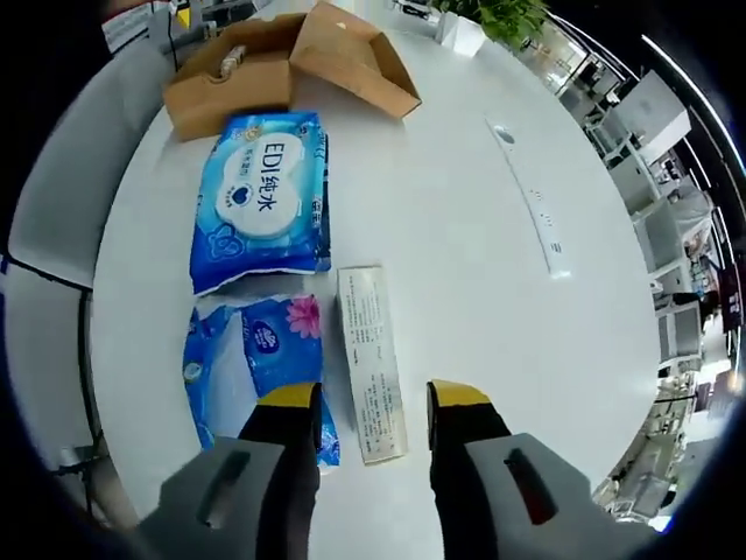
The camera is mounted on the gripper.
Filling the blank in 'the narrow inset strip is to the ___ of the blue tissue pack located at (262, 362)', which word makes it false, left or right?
left

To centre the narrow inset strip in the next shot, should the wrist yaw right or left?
right

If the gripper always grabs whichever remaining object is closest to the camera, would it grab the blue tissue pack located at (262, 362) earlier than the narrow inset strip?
yes

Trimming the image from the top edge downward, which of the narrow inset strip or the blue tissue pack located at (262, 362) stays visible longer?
the blue tissue pack

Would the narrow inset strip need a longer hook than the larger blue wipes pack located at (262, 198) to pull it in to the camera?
yes

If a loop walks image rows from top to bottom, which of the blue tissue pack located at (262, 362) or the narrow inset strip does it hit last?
the blue tissue pack

